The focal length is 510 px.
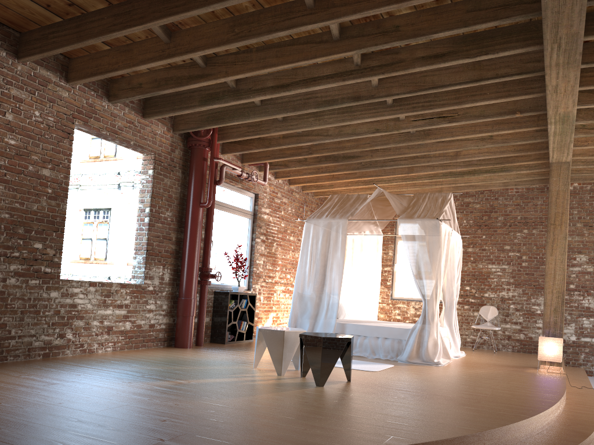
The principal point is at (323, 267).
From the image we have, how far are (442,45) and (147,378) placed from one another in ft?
14.4

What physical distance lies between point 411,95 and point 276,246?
455cm

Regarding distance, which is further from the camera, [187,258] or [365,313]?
[365,313]

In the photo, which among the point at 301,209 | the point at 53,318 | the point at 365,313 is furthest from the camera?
the point at 301,209

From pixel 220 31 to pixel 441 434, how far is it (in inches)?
162

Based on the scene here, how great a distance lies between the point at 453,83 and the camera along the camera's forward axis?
5708 mm

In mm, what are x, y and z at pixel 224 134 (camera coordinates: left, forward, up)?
(1488, 7701, 1998)

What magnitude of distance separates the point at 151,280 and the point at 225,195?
228 centimetres

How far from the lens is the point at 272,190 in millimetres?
9953

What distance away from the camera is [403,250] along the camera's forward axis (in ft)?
37.4

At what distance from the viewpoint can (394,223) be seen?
450 inches

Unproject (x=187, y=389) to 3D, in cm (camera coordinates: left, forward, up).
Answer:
(118, 449, -107)

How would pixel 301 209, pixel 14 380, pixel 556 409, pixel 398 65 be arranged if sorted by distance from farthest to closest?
1. pixel 301 209
2. pixel 398 65
3. pixel 556 409
4. pixel 14 380

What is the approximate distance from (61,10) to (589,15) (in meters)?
4.89

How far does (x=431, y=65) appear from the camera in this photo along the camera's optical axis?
5223 mm

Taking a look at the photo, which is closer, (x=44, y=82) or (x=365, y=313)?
(x=44, y=82)

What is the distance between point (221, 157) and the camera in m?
8.43

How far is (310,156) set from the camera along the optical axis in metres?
8.47

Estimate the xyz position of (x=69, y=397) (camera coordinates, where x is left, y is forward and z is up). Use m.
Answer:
(1.91, 3.87, -0.99)

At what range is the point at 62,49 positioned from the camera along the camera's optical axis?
16.4 ft

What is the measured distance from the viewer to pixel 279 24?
463 centimetres

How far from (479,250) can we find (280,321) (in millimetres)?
4370

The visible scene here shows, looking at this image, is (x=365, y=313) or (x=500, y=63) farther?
(x=365, y=313)
